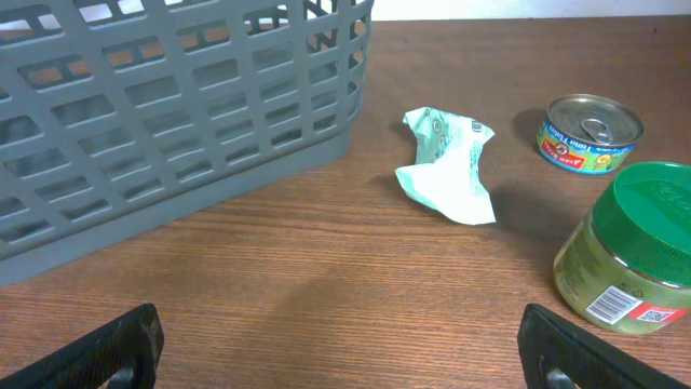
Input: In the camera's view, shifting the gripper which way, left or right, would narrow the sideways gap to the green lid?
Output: right
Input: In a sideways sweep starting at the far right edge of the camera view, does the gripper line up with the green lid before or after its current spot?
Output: before
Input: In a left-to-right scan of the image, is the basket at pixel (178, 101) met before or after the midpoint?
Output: before
